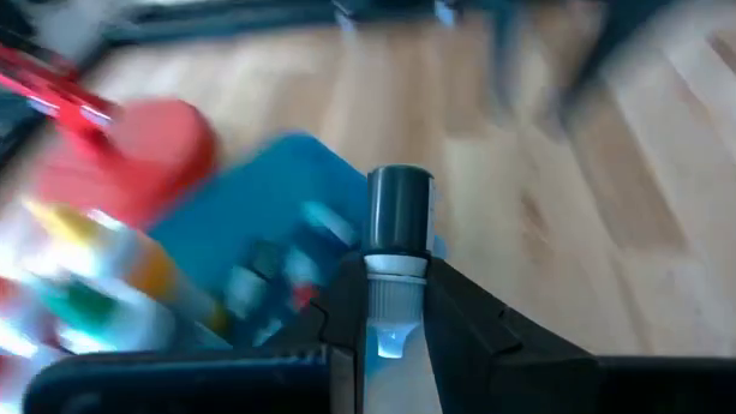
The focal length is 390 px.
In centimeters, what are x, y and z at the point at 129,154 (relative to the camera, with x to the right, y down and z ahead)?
(-19.4, -4.3, 31.4)

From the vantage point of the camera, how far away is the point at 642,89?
30.6 cm

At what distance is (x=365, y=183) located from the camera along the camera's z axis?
205 mm

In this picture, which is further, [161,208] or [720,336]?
[161,208]

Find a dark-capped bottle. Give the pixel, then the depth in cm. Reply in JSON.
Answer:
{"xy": [396, 235], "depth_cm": 9.8}

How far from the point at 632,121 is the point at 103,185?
1.320 ft

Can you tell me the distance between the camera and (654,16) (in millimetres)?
145

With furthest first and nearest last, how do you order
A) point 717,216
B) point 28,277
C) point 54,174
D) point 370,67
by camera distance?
point 370,67 > point 54,174 > point 717,216 > point 28,277

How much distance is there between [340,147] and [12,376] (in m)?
0.240

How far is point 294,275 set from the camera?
23.5 cm

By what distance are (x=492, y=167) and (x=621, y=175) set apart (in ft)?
0.273

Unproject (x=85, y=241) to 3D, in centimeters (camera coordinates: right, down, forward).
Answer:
(-11.5, 1.4, 15.7)

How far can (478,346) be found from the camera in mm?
65

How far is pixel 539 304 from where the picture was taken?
0.215 m

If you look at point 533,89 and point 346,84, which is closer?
point 533,89

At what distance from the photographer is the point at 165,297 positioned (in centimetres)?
18.6

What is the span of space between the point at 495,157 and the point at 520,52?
0.454 ft

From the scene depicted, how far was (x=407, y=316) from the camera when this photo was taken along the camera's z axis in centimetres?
9.5
